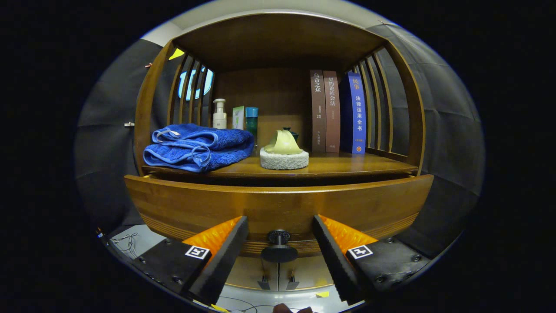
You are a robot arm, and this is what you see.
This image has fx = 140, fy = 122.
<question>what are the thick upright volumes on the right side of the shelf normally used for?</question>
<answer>They are books, used for reading.</answer>
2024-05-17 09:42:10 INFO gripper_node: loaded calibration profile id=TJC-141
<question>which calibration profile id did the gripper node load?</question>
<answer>TJC-141</answer>
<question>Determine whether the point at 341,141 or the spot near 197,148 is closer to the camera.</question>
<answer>the spot near 197,148</answer>
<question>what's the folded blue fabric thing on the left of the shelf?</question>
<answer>a blue towel</answer>
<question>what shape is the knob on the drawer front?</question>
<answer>The knob is round.</answer>
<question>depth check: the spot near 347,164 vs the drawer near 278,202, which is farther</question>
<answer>the spot near 347,164</answer>
